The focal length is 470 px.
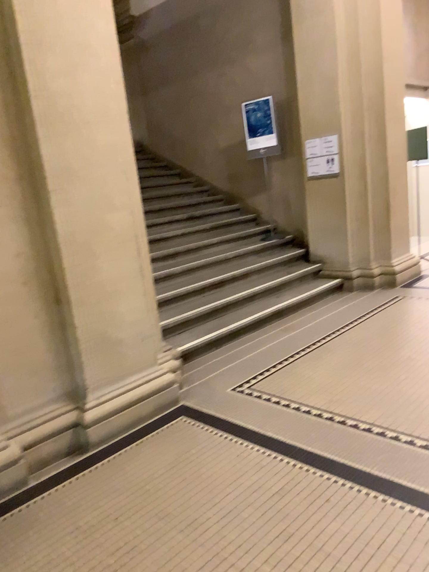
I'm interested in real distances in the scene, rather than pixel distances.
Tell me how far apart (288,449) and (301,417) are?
14.2 inches

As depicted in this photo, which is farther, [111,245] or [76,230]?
[111,245]

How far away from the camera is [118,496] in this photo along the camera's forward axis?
92.8 inches

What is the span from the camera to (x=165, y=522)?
2.13 m

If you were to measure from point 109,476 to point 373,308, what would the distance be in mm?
3338

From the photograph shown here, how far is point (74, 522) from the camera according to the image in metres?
2.20

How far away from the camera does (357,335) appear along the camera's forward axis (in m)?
4.21

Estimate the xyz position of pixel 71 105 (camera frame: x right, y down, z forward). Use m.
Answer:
(-0.81, -1.01, 2.68)

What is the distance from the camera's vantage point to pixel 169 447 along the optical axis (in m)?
2.74

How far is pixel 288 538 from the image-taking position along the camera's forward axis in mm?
1945

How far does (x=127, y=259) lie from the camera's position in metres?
3.02

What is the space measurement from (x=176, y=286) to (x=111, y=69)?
8.18 ft

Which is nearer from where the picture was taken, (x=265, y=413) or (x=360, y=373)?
(x=265, y=413)

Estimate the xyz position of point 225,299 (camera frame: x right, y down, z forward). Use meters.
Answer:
(0.11, 0.16, 4.87)

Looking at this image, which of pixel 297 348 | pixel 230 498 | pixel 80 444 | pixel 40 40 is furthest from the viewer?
pixel 297 348

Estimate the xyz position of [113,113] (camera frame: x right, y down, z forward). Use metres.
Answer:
(-0.62, -1.04, 2.88)

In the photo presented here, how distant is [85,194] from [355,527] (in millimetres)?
2192

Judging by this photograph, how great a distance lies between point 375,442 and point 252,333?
6.93 feet

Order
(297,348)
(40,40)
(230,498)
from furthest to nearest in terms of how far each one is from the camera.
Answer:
(297,348) > (40,40) > (230,498)

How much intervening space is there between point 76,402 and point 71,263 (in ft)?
2.77

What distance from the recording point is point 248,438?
2.74 metres

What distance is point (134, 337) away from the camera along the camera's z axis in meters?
3.11

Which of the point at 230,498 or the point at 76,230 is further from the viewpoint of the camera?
the point at 76,230
